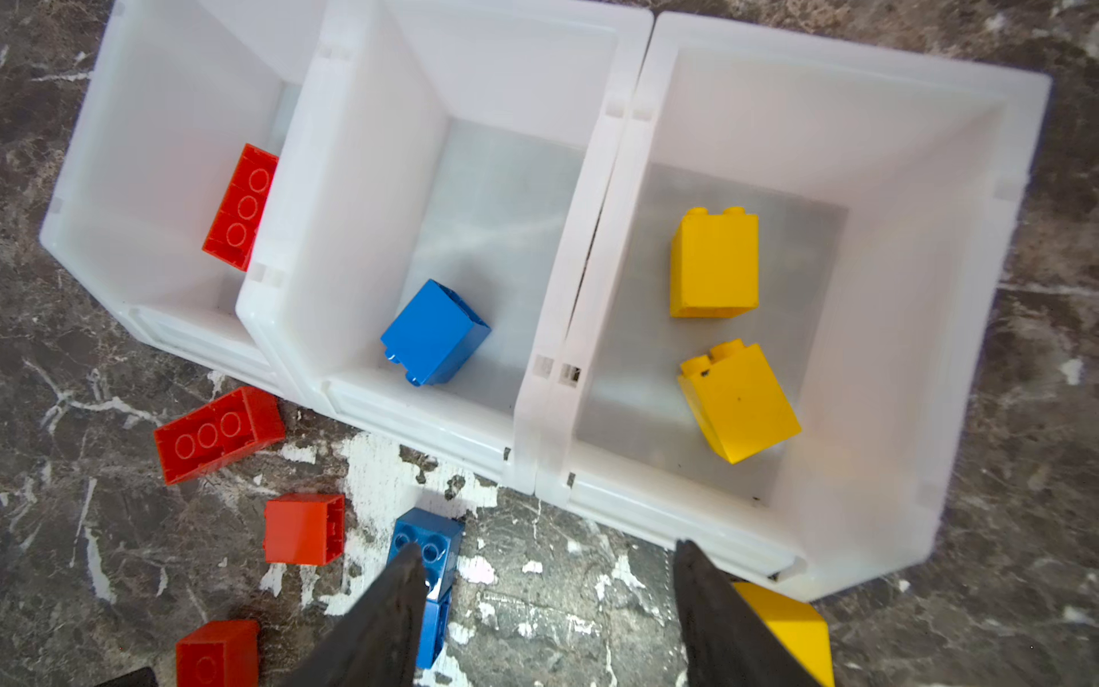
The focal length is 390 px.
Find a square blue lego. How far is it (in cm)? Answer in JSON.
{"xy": [437, 332], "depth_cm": 18.7}
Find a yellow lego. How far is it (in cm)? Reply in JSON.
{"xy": [734, 394], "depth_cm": 16.5}
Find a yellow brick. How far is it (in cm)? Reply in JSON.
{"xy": [795, 623], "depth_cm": 15.8}
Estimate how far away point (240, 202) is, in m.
0.223
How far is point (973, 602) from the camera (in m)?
0.175
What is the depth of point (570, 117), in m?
0.193
